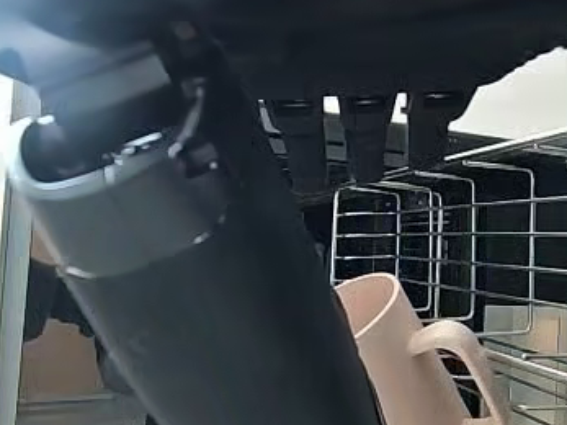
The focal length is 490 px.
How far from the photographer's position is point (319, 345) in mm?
70

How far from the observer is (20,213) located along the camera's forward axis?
273 millimetres

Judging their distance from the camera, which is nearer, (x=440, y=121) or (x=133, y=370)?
(x=133, y=370)

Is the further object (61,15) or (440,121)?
(440,121)

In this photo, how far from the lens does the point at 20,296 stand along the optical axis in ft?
0.905

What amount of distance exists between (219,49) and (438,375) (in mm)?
212

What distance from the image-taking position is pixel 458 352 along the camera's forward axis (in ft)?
0.709

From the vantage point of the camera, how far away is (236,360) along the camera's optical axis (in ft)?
0.208

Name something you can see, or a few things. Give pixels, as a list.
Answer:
- mug (428,419)

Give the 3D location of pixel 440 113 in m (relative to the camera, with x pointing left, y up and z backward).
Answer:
(-0.039, 0.024, -0.119)

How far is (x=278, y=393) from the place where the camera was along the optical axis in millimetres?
67

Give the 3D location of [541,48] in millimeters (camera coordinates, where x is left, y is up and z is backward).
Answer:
(-35, 22, -65)

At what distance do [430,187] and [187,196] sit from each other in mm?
366

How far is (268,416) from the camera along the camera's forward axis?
0.067 metres

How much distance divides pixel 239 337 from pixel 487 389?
0.640 ft

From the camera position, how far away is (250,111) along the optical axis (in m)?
0.064
